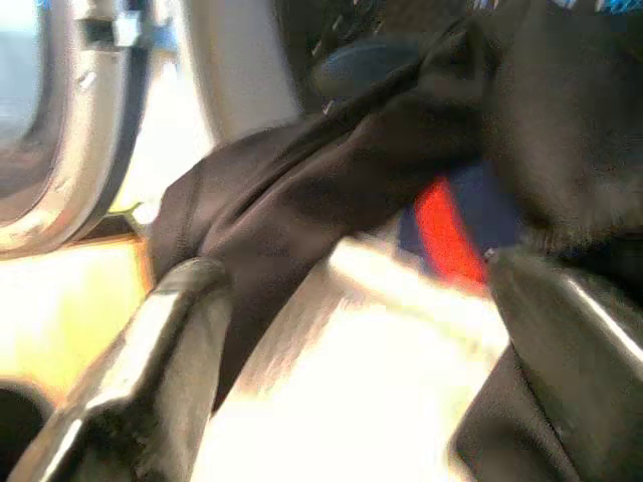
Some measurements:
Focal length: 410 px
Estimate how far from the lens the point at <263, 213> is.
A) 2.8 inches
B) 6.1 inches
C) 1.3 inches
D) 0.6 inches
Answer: B) 6.1 inches
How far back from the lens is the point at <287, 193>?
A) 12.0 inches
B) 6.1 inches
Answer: B) 6.1 inches
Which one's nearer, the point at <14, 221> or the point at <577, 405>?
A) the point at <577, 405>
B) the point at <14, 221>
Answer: A) the point at <577, 405>
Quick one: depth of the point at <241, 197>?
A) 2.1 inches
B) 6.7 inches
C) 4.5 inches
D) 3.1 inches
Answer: B) 6.7 inches
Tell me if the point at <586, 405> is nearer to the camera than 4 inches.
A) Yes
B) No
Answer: A) Yes
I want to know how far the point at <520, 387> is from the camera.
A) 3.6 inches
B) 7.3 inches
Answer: A) 3.6 inches
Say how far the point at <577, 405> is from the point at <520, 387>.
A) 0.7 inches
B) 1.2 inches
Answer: A) 0.7 inches
